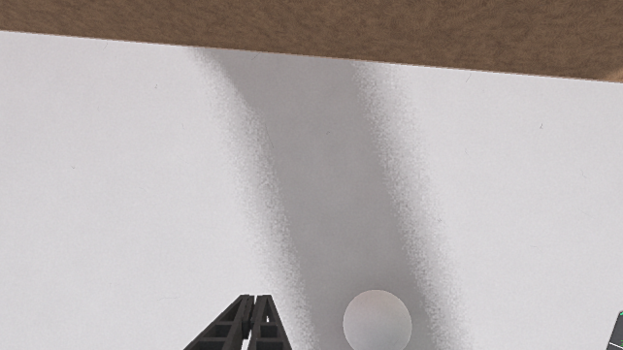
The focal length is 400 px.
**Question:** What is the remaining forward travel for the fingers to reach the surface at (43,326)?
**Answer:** About 11.1 centimetres

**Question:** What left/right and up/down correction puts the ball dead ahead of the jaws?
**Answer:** Right by 5.8 centimetres and down by 4.1 centimetres

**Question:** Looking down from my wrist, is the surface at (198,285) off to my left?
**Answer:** Yep

